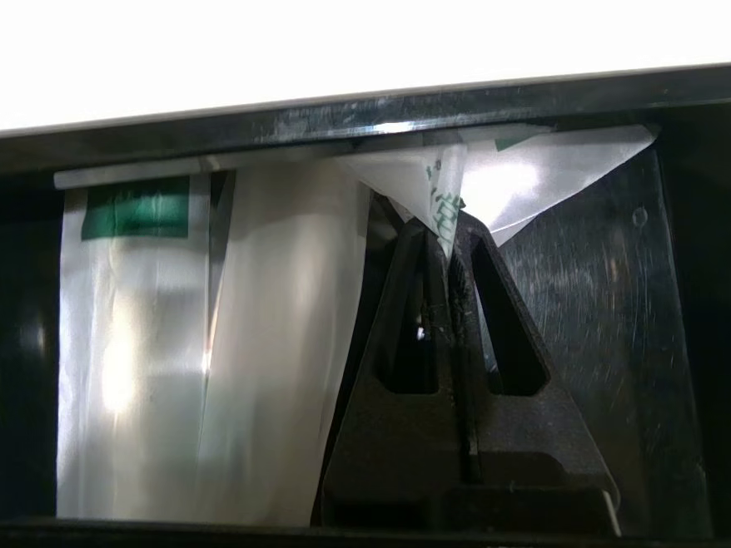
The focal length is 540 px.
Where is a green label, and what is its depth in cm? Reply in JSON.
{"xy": [133, 208], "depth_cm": 12.9}
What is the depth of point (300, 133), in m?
0.10
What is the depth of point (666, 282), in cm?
15.8
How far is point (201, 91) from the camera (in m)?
0.10
